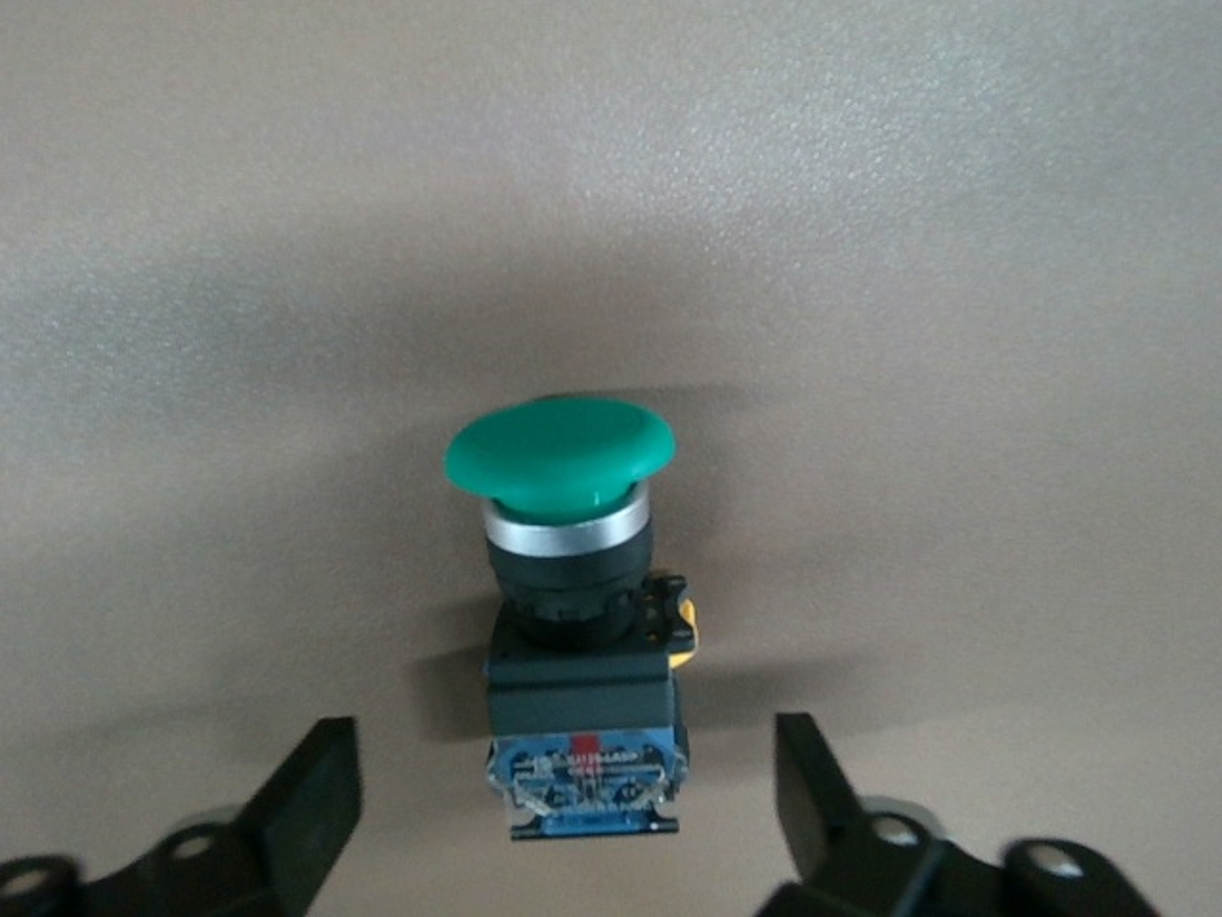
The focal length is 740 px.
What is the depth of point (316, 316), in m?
0.141
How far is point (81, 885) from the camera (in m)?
0.102
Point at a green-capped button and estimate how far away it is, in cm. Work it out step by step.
Pixel: (558, 459)
Endpoints: (445, 461), (669, 461)
Size in pixels = 669 - 445 = 224 px
Physical size ≈ 3.7 cm
Distance = focal length · physical size / size in pixels = 740 · 3.7 / 224 = 12.2 cm
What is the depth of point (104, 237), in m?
0.137
